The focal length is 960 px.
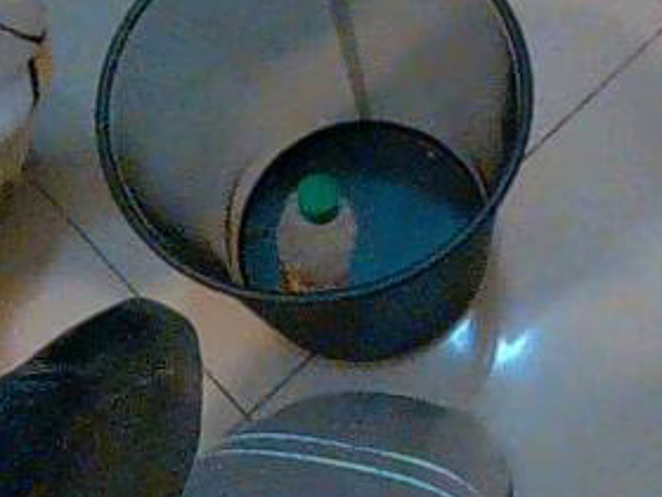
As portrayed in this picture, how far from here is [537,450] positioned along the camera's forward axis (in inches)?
28.14

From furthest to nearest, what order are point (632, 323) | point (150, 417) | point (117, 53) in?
point (632, 323) → point (117, 53) → point (150, 417)

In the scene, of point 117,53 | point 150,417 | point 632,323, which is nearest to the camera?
point 150,417

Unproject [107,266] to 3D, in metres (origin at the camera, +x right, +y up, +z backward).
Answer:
(-0.178, -0.015, -0.807)

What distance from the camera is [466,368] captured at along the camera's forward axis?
2.467 feet

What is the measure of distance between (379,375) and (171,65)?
0.982 feet

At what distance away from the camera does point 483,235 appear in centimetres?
59.3

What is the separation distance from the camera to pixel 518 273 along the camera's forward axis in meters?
0.76

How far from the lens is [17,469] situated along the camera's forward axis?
0.07 m

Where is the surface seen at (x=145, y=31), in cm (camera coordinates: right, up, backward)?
(-10.3, 12.2, -55.7)

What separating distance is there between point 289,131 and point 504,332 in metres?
0.23

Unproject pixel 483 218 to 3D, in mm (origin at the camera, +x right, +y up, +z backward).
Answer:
(87, 16, -538)

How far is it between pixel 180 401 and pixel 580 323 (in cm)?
67.9

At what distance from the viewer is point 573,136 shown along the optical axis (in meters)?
0.78

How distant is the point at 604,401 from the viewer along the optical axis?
721 mm

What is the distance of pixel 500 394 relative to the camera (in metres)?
0.74

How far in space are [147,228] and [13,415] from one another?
0.48m

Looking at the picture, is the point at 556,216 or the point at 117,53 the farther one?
the point at 556,216

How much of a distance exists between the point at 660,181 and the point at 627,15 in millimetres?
154

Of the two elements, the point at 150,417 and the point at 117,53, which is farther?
the point at 117,53

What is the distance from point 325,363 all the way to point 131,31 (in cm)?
32.7

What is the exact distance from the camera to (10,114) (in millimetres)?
657
